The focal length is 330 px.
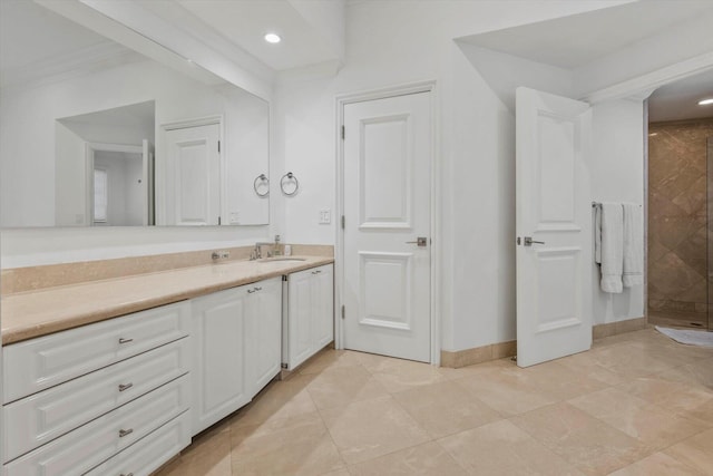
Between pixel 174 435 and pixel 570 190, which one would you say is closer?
pixel 174 435

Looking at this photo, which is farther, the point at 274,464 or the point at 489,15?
the point at 489,15

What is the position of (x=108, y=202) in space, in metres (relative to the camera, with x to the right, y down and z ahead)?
(-1.29, -0.19, 1.73)

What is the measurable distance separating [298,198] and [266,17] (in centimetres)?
133

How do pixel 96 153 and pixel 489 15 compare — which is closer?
pixel 96 153

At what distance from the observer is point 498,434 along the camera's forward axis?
1.69m

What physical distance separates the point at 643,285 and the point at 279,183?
3.72m

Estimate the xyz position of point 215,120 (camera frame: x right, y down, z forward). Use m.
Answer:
(-1.00, -0.83, 2.36)

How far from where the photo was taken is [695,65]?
2.20 metres

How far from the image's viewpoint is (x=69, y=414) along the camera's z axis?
40.6 inches

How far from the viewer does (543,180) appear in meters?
2.58

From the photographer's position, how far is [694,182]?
12.9ft

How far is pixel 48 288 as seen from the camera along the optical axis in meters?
1.48

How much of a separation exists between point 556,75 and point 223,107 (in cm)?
276

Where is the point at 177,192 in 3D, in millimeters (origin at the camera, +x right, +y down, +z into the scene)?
(-1128, -288, 2094)

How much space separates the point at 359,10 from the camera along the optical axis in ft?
8.77

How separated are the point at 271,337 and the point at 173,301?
0.79 meters

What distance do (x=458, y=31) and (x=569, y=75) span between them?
1.24 meters

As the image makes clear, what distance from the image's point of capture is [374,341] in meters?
2.72

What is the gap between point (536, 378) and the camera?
2.31 m

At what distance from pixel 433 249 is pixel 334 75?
5.40ft

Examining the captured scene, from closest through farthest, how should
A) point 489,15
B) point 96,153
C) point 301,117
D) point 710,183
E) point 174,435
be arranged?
point 174,435
point 96,153
point 489,15
point 301,117
point 710,183

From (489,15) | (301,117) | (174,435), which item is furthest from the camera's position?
(301,117)
